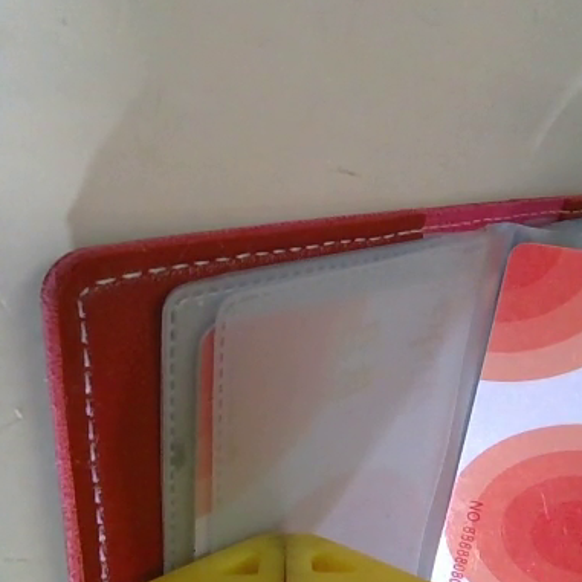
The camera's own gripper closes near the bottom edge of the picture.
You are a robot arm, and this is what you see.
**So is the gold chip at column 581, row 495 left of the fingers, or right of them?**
That's right.

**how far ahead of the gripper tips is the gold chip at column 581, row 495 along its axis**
0.9 in along the approach axis.

